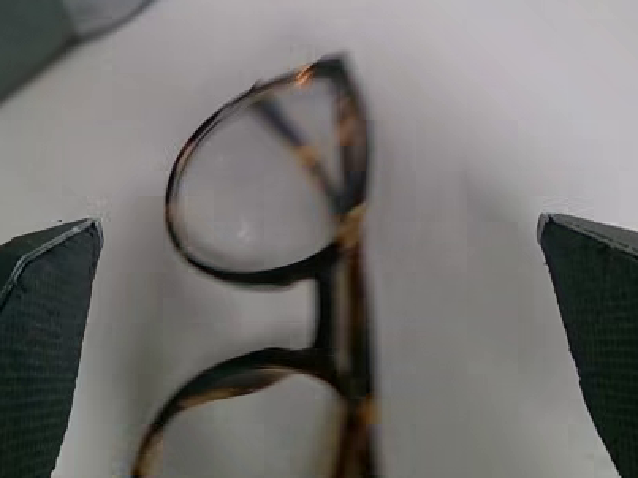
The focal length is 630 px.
- Depth reading at the surface at column 282, row 418?
- approximately 4.8 inches
- Check the photo: how much farther is the surface at column 322, row 434 than the surface at column 626, row 367?
- approximately 1.5 inches
- Checking: how far is the surface at column 322, row 434 from the surface at column 626, row 247?
- approximately 2.5 inches
